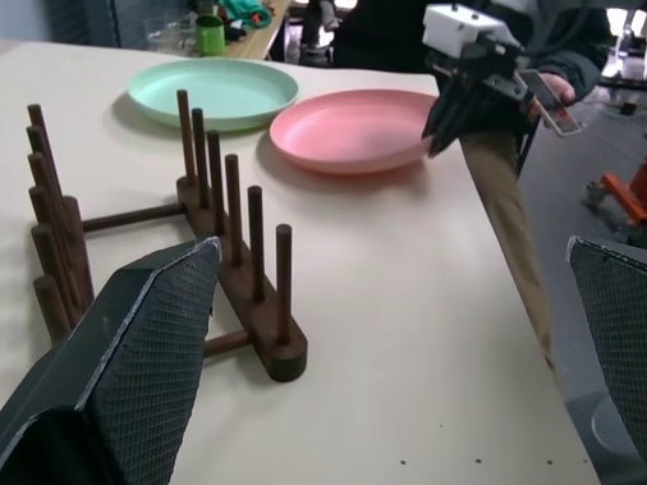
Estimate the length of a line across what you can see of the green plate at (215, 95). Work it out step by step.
Physical size ≈ 19.1 cm
Edge pixels: (129, 95), (297, 95)
Size in pixels = 297 - 129 = 168 px
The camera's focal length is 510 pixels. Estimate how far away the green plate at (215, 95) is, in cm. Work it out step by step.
Depth = focal length · physical size / size in pixels = 510 · 19.1 / 168 = 58.0 cm
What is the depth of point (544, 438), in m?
0.259
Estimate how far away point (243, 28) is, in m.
1.428
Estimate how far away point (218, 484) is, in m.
0.223
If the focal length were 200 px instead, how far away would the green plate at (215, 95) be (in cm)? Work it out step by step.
Depth = focal length · physical size / size in pixels = 200 · 19.1 / 168 = 22.7 cm
